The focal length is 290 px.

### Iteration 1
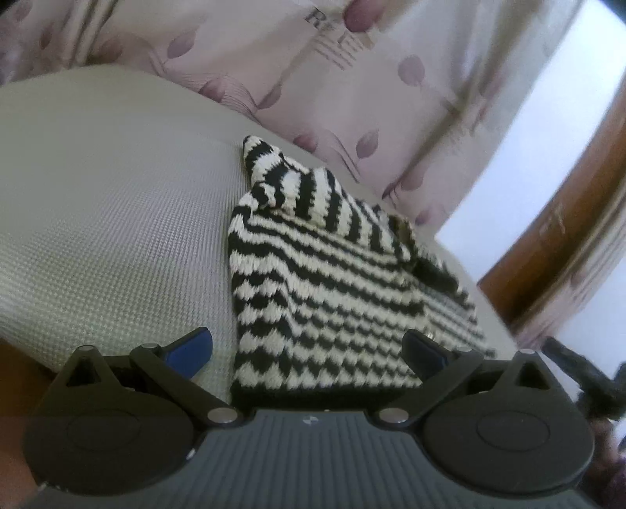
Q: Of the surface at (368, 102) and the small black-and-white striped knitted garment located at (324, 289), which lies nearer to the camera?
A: the small black-and-white striped knitted garment located at (324, 289)

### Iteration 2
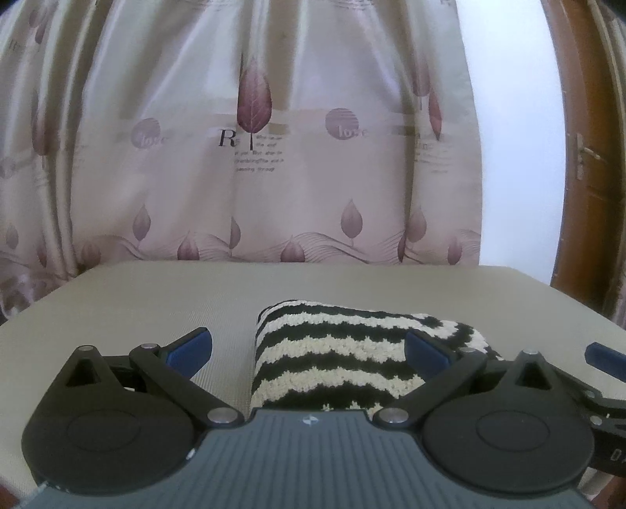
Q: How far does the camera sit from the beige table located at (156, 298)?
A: 47.7 centimetres
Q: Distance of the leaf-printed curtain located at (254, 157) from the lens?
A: 58.6 centimetres
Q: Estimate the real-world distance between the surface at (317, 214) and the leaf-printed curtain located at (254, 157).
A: 20.2 centimetres
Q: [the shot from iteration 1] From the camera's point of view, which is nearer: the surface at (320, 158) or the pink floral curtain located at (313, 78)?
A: the pink floral curtain located at (313, 78)
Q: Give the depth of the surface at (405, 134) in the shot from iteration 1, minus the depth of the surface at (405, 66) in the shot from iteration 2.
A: 14.0 centimetres
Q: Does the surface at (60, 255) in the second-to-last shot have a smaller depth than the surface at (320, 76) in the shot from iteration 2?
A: yes
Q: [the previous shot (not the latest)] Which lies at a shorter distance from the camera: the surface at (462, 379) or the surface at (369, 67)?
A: the surface at (462, 379)
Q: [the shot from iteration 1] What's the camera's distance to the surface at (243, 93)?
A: 57.4 centimetres
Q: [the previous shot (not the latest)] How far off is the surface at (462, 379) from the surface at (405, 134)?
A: 75.0 centimetres
